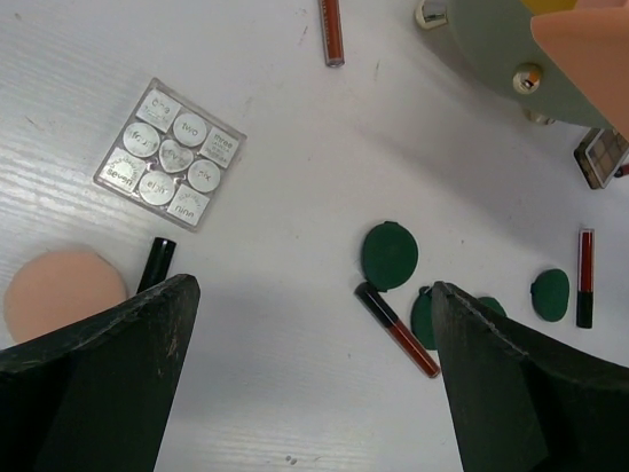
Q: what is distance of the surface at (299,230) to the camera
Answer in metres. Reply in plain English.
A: The depth of the surface at (299,230) is 0.319 metres.
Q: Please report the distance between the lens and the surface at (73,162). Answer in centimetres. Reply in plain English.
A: The z-distance from the camera to the surface at (73,162) is 25.6 centimetres.
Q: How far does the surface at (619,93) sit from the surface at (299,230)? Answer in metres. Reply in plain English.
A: The surface at (619,93) lies at a distance from the surface at (299,230) of about 0.202 metres.
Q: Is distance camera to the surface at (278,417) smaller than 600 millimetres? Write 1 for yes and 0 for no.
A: 1
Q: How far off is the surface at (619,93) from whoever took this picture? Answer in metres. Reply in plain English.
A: Looking through the camera, the surface at (619,93) is about 0.186 metres away.
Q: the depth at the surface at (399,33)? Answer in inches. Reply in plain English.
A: The range from the camera to the surface at (399,33) is 14.1 inches.
